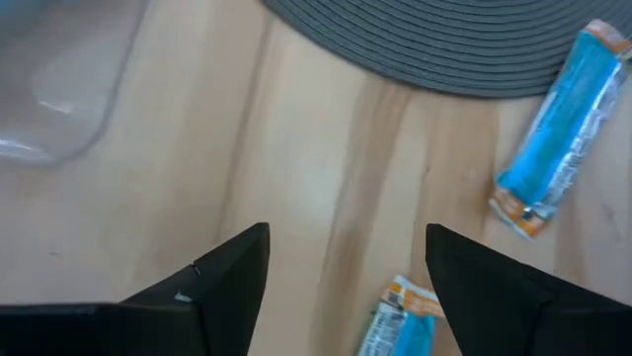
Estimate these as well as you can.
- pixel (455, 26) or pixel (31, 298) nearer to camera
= pixel (31, 298)
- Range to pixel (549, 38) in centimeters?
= 20.0
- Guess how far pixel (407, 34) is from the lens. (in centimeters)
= 18.5
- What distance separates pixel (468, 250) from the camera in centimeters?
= 8.3
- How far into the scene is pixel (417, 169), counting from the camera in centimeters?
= 17.7
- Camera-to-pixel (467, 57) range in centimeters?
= 18.8
